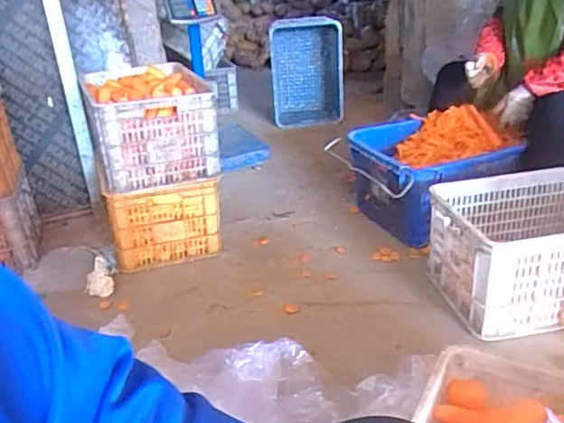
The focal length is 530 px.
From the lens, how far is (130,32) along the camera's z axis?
7.084 ft

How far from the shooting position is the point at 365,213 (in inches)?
72.44

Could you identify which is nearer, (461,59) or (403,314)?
(403,314)

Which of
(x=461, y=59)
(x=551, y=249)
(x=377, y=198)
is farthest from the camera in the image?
(x=461, y=59)

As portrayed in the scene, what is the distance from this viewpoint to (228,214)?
79.12 inches

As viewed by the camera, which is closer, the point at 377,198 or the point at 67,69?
the point at 377,198

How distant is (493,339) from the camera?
1301mm

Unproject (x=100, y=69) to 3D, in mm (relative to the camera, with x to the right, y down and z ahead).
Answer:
(-722, -567, 2095)

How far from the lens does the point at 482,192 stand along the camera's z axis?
1.507m

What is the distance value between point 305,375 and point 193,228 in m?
0.793

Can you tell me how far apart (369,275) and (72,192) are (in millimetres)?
1196

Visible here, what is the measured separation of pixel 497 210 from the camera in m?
1.547

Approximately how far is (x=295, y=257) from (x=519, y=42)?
1038mm

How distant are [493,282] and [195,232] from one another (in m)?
0.893

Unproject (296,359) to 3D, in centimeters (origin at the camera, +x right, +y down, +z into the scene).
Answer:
(2.8, 28.1, 99.9)

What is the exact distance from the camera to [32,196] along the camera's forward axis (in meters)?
2.025

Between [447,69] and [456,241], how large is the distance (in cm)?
102.0

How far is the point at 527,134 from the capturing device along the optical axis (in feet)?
5.764

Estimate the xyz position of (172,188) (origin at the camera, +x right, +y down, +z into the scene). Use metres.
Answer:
(-0.334, -0.070, 1.598)

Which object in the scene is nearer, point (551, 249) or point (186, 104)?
point (551, 249)

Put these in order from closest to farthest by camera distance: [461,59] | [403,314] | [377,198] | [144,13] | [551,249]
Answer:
[551,249] < [403,314] < [377,198] < [461,59] < [144,13]

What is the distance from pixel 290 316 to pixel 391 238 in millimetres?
498

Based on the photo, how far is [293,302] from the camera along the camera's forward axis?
1.493 metres
